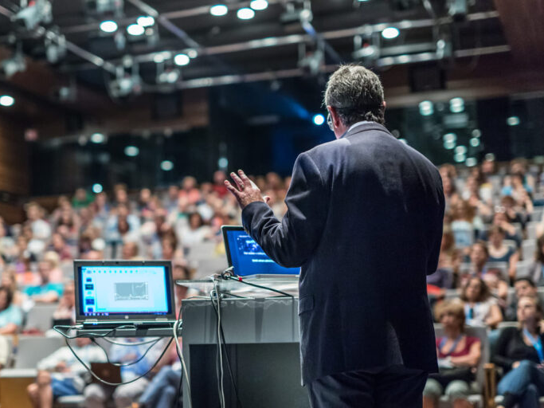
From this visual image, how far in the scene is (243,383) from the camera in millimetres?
2538

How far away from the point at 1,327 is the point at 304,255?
208 inches

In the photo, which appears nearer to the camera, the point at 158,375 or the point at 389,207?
the point at 389,207

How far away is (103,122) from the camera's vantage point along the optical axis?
41.8 feet

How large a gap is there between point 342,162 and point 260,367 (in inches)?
42.8

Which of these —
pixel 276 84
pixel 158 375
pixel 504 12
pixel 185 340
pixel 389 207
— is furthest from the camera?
pixel 276 84

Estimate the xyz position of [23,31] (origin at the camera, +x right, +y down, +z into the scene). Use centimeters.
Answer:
(-306, -212, 900)

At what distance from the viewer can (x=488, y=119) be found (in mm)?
10837

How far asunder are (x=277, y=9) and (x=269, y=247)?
8.18 m

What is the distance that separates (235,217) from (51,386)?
13.4 ft

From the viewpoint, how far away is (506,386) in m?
4.31

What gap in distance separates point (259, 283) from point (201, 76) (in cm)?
959

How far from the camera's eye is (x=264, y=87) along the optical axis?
39.3ft

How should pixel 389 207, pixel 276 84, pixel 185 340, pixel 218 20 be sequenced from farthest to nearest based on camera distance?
pixel 276 84
pixel 218 20
pixel 185 340
pixel 389 207

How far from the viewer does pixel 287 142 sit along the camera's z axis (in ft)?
41.7

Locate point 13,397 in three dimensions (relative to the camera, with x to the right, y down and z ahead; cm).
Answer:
(-176, 132, 499)

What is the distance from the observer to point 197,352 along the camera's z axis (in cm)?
245

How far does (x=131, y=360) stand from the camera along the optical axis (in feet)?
15.9

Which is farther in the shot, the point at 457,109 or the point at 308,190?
the point at 457,109

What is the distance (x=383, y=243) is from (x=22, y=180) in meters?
11.6

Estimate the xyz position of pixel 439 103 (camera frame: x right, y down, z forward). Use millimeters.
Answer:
(2527, -1523, 11142)

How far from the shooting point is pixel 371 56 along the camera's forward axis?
895 centimetres
